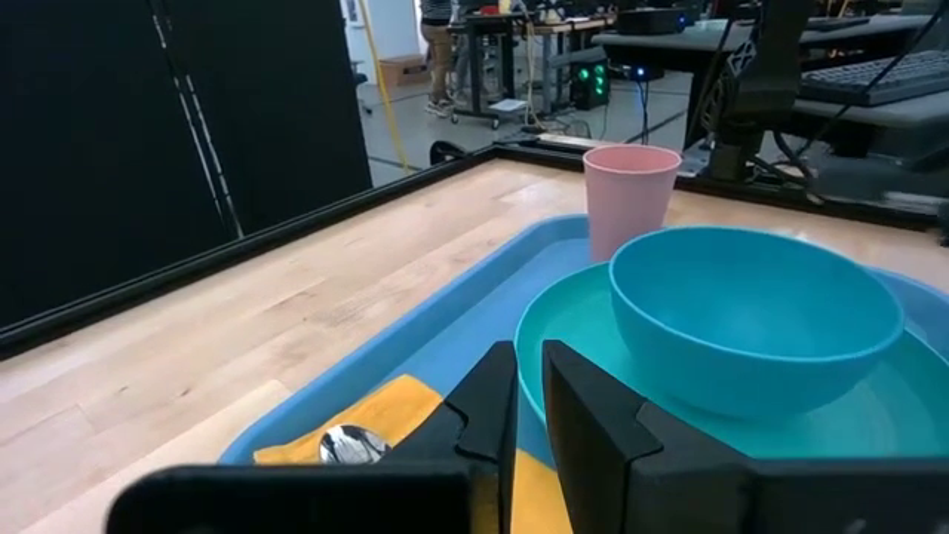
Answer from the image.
Which way is the teal plate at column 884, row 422, left or right of the gripper jaws? Tell me briefly.
Answer:
Easy: right.
From where the fingers are now, what move reaches the spoon? Give all three directions. (in mm) Answer in a sentence.
Answer:
Move 80 millimeters to the left, 121 millimeters down and 114 millimeters forward.
How far in front of the tool tip does the teal plate sit along the approach axis, ignoring sideways offset? (in mm) Tell me briefly.
Answer:
Looks like 122 millimeters.
Find how much the teal plate is above or below the end effector axis, per the wrist camera. (in mm) Answer in a sentence.
Answer:
Go 111 millimeters down.
